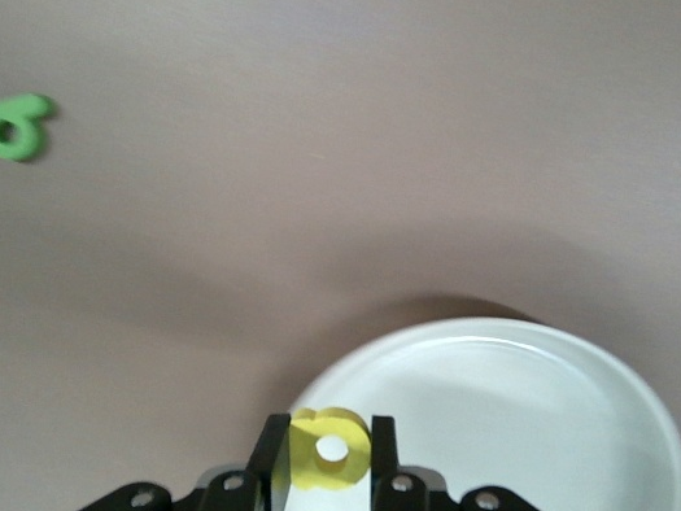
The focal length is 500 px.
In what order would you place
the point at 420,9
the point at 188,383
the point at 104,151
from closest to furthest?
1. the point at 420,9
2. the point at 104,151
3. the point at 188,383

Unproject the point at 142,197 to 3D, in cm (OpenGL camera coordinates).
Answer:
(-9.2, 2.7, -23.7)

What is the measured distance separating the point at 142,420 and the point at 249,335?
77 millimetres

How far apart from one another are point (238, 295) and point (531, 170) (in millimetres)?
148

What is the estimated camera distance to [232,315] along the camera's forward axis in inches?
9.71

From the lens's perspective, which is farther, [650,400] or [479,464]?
[479,464]

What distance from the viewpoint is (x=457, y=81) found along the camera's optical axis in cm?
21.5

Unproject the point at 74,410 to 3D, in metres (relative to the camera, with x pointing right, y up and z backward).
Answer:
(-0.138, -0.081, -0.266)

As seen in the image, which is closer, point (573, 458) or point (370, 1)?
point (370, 1)

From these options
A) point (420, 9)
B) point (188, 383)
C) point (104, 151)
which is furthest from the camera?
point (188, 383)

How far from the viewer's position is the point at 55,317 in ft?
0.835

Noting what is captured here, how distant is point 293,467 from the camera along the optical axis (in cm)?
15.0

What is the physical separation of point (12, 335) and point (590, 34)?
0.306 m

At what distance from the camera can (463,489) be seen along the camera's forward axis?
0.836 ft

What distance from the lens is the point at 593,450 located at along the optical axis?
0.242 m

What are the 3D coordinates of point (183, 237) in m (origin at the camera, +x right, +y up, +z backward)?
(-0.073, 0.008, -0.240)

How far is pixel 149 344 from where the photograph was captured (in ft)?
0.833

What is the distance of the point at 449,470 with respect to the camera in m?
0.253

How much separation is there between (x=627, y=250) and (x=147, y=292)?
228mm

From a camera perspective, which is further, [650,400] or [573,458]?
[573,458]

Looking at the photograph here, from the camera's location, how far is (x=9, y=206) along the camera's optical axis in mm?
243

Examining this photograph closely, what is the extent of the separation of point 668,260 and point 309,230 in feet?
0.550

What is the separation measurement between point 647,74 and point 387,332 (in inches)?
6.38
